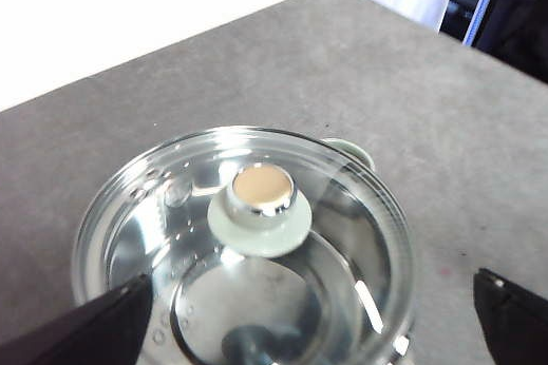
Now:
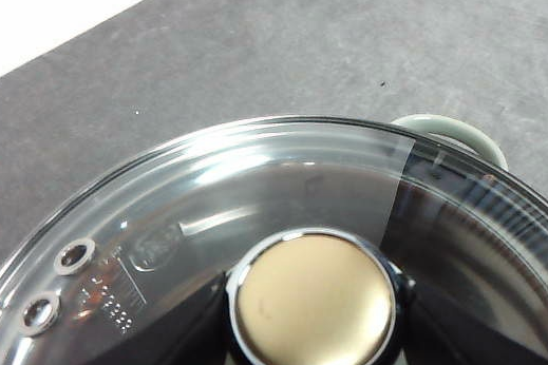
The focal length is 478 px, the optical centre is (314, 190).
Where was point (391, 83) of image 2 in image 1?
[332, 126]
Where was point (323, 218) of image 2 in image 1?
hidden
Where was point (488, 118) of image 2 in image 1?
[393, 155]
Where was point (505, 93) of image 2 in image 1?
[407, 141]
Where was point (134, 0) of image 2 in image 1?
[157, 47]
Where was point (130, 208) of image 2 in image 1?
[175, 160]
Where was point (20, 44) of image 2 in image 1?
[74, 68]
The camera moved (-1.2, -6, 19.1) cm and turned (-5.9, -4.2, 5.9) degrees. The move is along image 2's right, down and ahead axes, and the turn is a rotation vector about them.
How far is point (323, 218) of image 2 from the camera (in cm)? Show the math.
Same point in image 1: hidden, so can't triangulate
Depth ≈ 19.6 cm
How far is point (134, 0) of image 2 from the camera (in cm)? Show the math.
Same point in image 1: (157, 47)
Lens distortion: small
Corrected for the turn = (157, 47) rotated by (5.9, 4.2, -5.9) degrees = (174, 11)
Parallax in x = 174 − 134 = 40 px
Pixels from centre = 174 − 314 = -140 px
Depth = (focal length × move right − pixels from centre × move ahead) ÷ parallax = (478 × (-1.2) − (-140) × 19.1) ÷ 40 = (-573.6 − (-2674)) ÷ 40 = 2100.4 ÷ 40 = 52.5 cm
